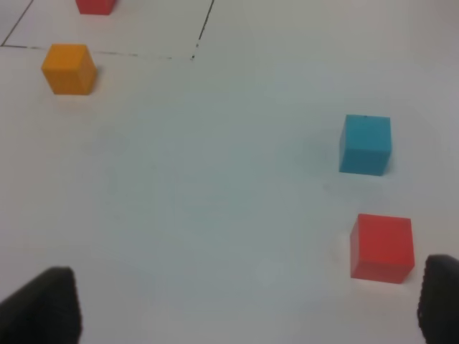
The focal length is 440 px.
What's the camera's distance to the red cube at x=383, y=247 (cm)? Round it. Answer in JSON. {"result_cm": 34}
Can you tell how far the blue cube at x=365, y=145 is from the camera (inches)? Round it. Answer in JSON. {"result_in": 16}
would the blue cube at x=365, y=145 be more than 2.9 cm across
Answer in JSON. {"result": true}
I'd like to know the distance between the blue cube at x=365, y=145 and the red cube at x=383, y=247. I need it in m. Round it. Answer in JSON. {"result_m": 0.10}
